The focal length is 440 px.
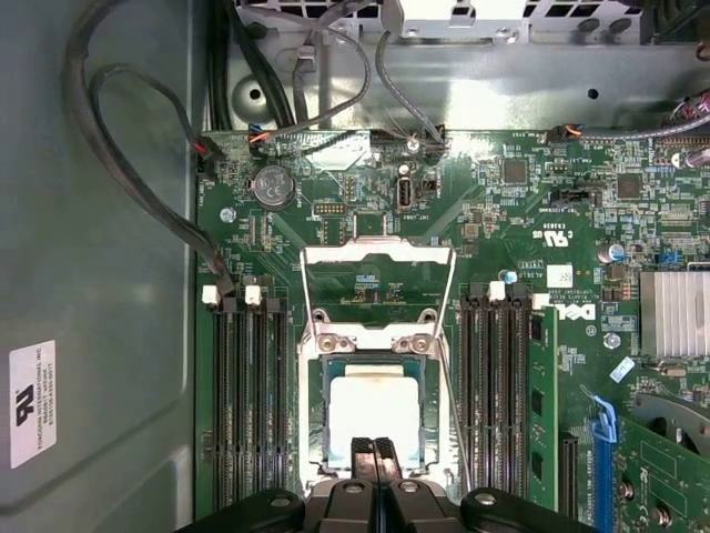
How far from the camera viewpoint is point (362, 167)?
8.84 inches

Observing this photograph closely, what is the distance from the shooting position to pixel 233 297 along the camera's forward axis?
20.7 centimetres

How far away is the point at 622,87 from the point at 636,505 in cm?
21.0

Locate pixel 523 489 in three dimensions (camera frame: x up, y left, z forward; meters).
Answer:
(-0.109, -0.084, 0.218)

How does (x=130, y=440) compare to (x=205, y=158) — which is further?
(x=205, y=158)

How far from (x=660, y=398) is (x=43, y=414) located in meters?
0.224

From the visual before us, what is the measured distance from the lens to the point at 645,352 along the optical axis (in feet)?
0.709

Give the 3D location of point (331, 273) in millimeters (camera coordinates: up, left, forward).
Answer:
(-1, 12, 223)

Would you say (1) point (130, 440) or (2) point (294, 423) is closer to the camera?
(1) point (130, 440)

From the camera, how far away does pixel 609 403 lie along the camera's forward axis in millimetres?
220

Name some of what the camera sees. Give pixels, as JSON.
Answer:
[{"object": "cpu cover", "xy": [377, 251]}]

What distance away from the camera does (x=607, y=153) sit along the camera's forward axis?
8.78 inches

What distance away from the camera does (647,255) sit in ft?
0.726

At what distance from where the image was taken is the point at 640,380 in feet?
0.721

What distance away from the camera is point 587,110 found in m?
0.237

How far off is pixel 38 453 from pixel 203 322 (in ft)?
0.354

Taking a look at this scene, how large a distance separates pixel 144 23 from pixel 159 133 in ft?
0.141

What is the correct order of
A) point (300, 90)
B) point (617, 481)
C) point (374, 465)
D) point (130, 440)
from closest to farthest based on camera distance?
point (374, 465)
point (130, 440)
point (617, 481)
point (300, 90)
